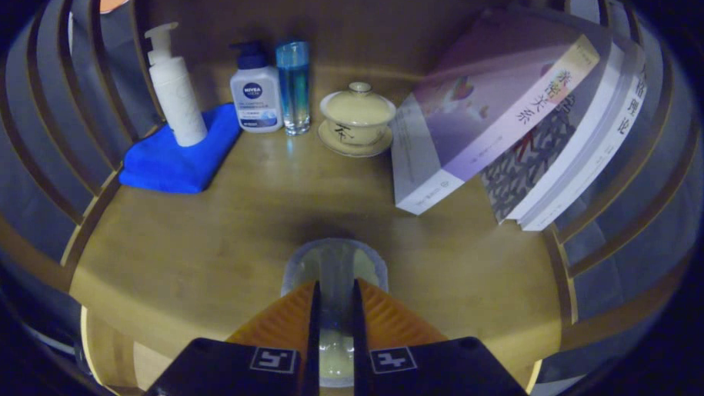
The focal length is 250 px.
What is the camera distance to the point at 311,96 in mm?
284

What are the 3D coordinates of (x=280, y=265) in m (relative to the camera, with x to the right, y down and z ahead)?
(-0.056, 0.063, 0.186)

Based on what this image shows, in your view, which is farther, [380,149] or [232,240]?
[380,149]

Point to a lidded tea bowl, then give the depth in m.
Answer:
(358,113), 0.232 m

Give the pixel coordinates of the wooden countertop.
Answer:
[207,250]

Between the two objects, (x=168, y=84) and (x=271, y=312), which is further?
(x=168, y=84)

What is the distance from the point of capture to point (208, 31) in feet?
0.617

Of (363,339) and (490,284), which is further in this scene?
(490,284)

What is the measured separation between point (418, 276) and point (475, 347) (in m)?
0.128

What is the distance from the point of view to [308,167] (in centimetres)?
26.1

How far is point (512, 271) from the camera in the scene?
7.60 inches

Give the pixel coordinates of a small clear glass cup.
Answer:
[335,261]

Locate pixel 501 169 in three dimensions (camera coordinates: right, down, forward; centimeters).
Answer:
(16.4, -3.3, 23.4)

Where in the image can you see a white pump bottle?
(175, 88)

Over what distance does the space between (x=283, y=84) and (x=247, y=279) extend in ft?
0.739

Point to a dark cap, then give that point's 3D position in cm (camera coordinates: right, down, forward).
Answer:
[251,61], at (-10.5, -16.6, 20.9)

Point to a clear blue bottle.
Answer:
(292, 88)

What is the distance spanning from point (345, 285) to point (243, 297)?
0.295 ft

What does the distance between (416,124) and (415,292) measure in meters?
0.182

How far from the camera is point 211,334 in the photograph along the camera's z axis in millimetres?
136

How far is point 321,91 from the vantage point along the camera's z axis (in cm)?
27.7

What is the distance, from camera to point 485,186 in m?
0.264

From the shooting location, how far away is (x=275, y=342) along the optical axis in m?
0.076
